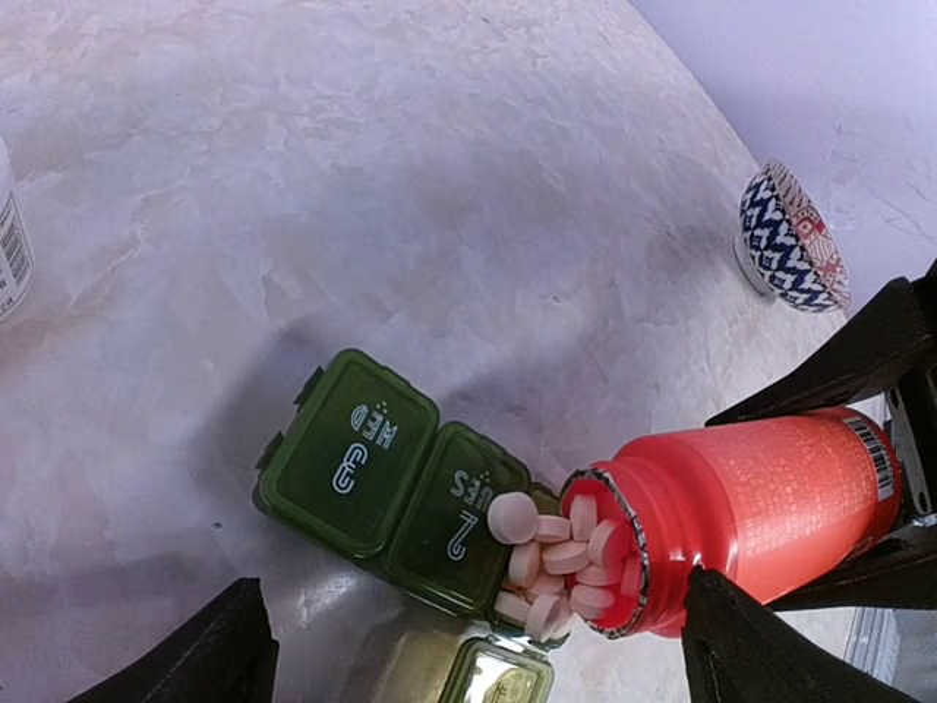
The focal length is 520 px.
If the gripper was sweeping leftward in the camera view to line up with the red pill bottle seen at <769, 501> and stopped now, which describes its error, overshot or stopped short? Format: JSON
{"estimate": "overshot"}
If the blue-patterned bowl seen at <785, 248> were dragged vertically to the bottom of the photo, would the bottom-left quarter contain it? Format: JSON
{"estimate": "no"}
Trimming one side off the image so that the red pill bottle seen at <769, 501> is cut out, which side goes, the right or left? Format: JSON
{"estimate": "right"}
